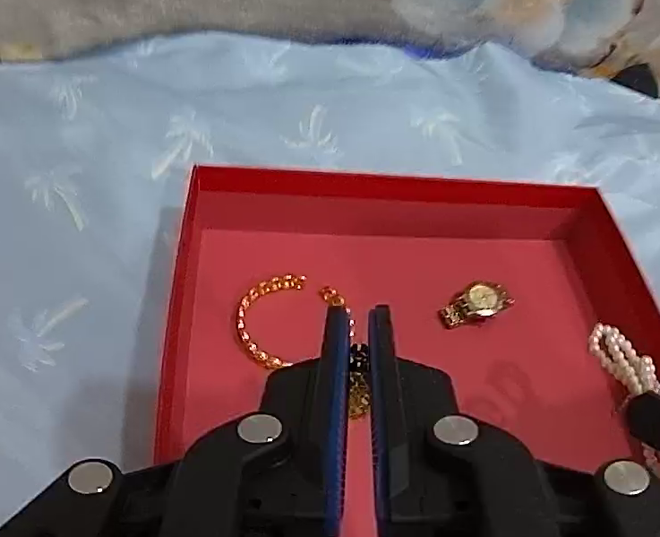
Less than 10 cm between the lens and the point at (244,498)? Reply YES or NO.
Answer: YES
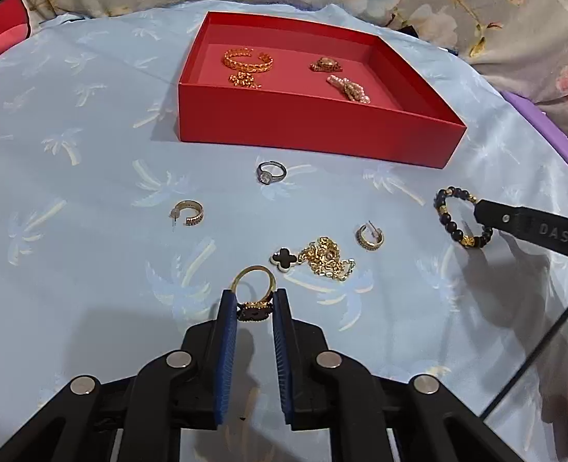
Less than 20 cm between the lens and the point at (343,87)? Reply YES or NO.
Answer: NO
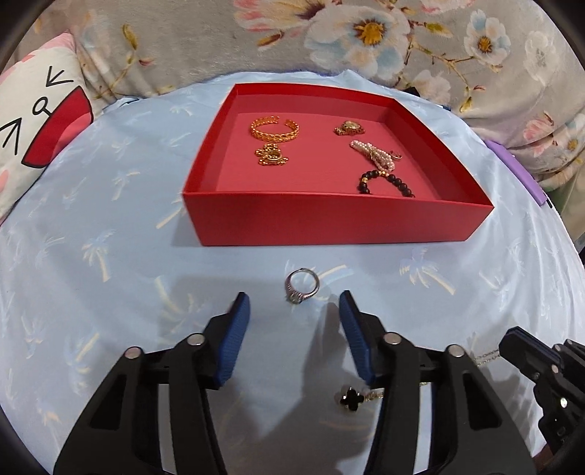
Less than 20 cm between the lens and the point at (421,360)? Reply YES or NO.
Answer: YES
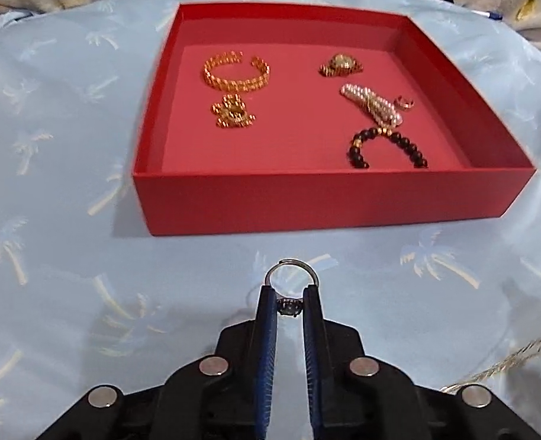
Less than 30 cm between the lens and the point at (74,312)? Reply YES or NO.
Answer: YES
